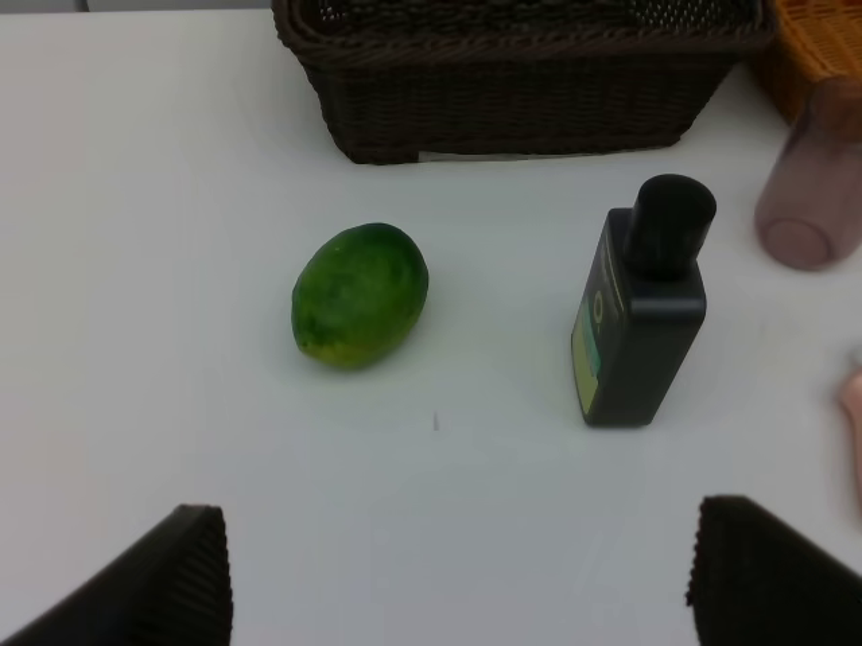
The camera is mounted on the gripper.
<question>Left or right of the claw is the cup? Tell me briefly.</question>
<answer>Should be right.</answer>
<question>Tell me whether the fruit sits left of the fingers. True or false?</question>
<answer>True</answer>
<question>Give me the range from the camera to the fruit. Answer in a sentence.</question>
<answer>The depth is 39.2 centimetres.</answer>
